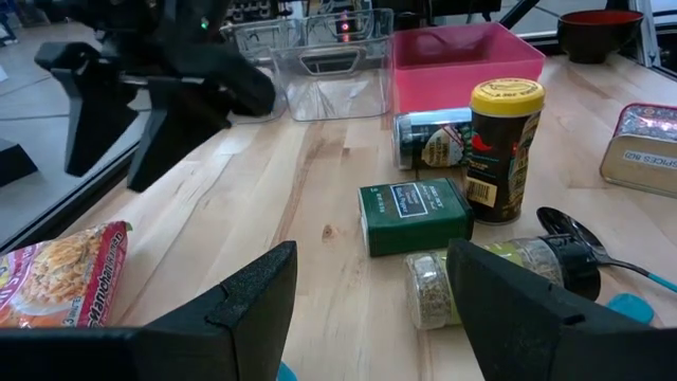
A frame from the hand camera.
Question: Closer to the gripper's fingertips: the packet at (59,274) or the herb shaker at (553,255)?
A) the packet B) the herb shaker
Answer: B)

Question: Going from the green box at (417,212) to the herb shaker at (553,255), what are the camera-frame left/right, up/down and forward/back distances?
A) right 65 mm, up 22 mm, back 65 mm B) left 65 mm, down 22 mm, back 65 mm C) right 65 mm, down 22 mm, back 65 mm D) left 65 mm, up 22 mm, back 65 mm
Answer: C)

